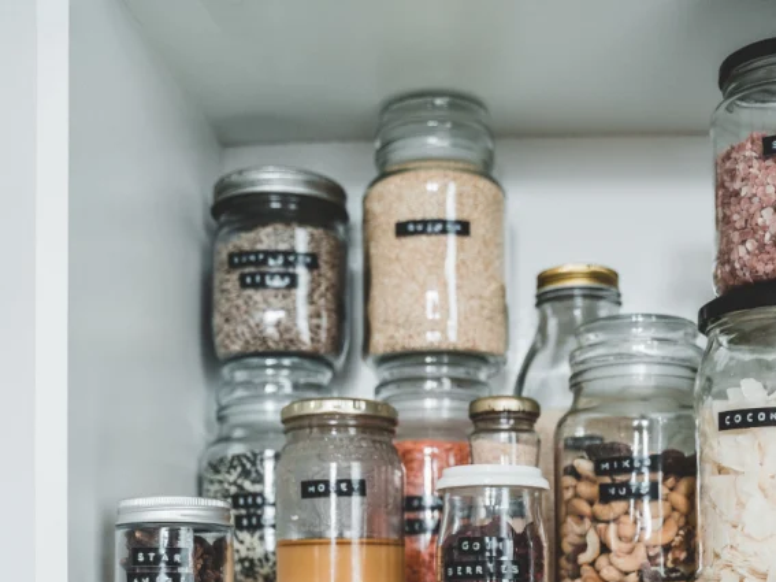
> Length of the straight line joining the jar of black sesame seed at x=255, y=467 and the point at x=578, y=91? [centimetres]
32.8cm
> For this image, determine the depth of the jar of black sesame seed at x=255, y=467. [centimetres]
117.8cm
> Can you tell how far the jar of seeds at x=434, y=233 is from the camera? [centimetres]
117.8cm
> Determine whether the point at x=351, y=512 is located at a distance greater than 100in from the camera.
no
